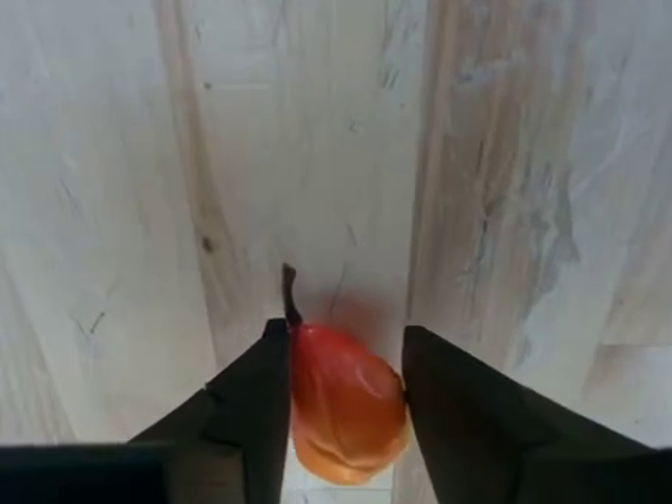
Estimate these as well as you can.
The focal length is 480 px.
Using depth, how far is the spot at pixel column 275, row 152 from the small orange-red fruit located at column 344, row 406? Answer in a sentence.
A string stretched from the spot at pixel column 275, row 152 to the small orange-red fruit located at column 344, row 406 would measure 5.4cm.
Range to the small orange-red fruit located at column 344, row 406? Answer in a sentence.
The camera sees the small orange-red fruit located at column 344, row 406 at a depth of 10.0cm.
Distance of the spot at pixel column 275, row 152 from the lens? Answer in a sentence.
The estimated depth of the spot at pixel column 275, row 152 from the camera is 9.8cm.
